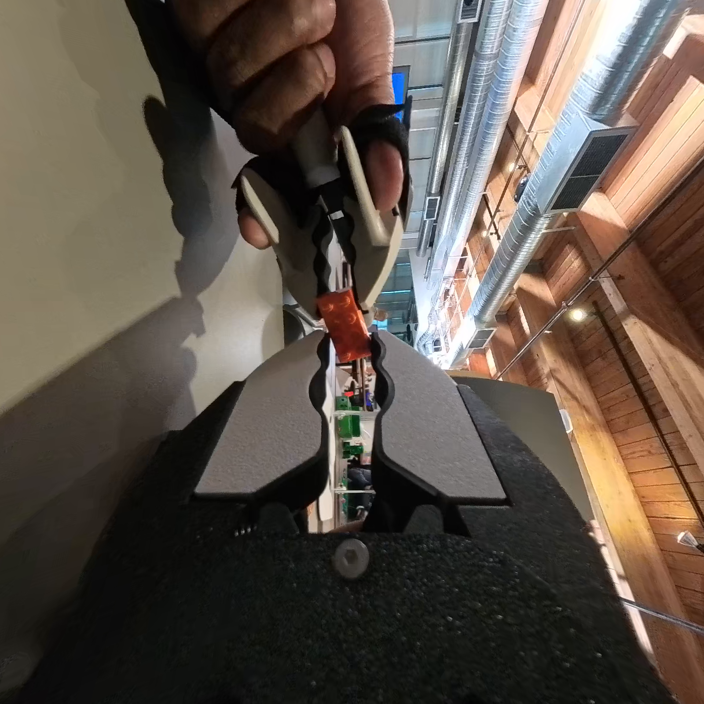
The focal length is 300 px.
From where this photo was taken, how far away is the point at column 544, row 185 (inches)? Roughly 105.5 inches
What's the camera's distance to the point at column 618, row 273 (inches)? Roughly 105.0 inches
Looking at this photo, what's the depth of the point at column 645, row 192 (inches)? Roughly 105.4 inches
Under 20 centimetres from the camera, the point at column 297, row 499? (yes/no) Yes
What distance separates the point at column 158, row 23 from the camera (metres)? Roughly 0.128 metres
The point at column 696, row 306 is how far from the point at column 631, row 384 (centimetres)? Roughly 93.1 centimetres
